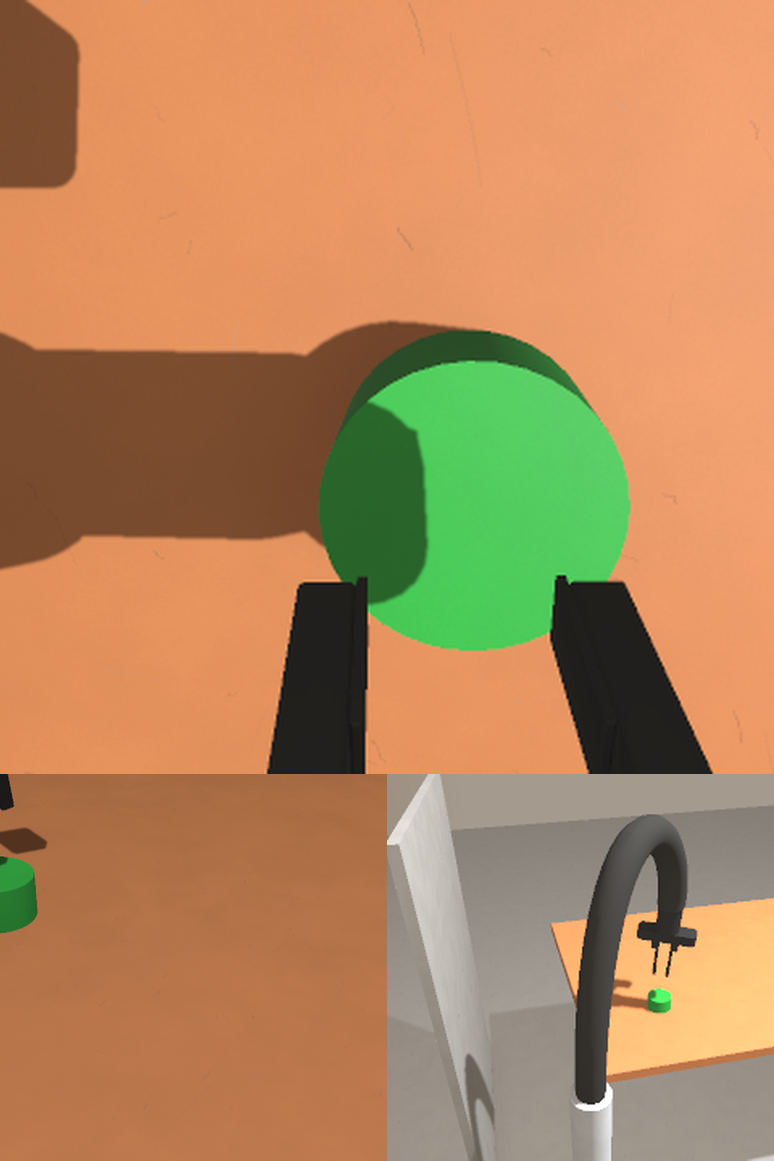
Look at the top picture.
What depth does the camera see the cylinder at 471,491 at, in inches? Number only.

6.6

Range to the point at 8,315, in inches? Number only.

7.9

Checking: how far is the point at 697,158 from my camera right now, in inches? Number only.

7.2

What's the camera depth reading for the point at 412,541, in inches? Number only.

6.7

